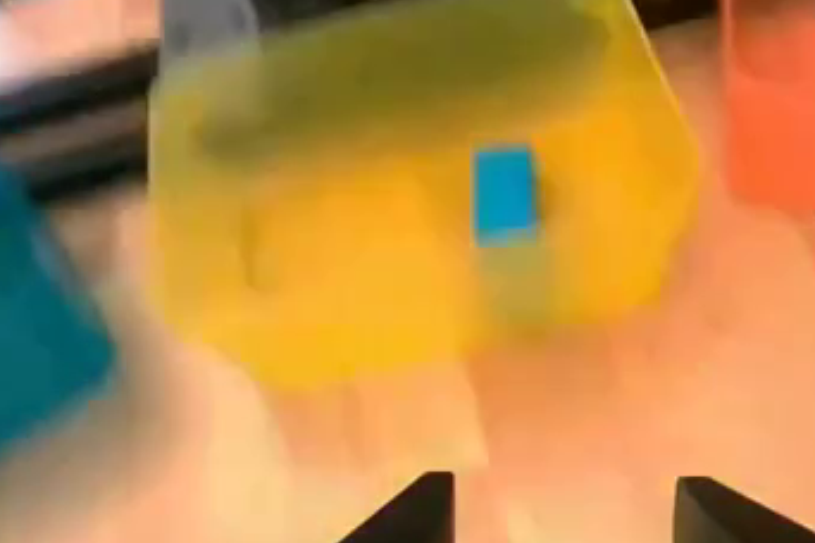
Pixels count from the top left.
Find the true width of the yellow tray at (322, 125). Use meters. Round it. 0.18
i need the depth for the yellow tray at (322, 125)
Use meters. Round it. 0.34
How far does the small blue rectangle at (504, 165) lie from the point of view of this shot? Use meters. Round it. 0.31
